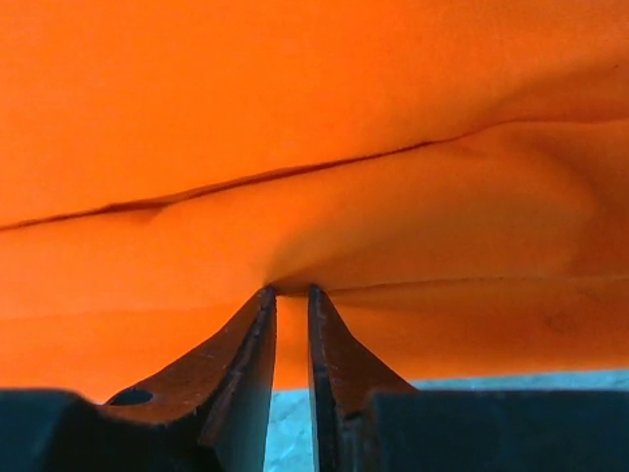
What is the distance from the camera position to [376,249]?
0.135m

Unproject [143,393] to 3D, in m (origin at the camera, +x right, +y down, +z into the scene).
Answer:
(-0.025, 0.023, 0.077)

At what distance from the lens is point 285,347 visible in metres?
0.158

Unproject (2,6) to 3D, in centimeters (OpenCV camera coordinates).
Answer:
(-8.0, -5.9, 13.2)

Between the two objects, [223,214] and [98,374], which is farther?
[98,374]

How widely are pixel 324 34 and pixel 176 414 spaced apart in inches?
3.51

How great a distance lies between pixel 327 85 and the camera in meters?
0.123

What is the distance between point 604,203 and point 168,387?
9.8 cm

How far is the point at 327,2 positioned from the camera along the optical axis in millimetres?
115

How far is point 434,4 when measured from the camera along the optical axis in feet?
0.362

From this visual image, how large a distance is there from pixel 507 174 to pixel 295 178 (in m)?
0.051

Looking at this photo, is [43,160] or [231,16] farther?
[43,160]

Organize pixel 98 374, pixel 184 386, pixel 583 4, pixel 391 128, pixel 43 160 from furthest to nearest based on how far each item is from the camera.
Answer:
pixel 98 374 → pixel 43 160 → pixel 391 128 → pixel 583 4 → pixel 184 386

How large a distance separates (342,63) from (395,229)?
4.1cm

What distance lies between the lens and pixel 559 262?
0.404 ft

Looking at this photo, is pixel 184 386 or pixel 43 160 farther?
pixel 43 160

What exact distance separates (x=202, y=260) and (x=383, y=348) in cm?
5.6

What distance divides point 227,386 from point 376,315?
0.238 ft

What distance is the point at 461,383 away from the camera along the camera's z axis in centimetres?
15.4

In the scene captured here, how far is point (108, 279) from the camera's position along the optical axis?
0.155 m

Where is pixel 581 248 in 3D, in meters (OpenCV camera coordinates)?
(0.061, 0.003, 0.120)

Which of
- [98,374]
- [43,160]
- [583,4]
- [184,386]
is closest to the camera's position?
[184,386]

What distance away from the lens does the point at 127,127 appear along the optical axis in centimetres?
14.0
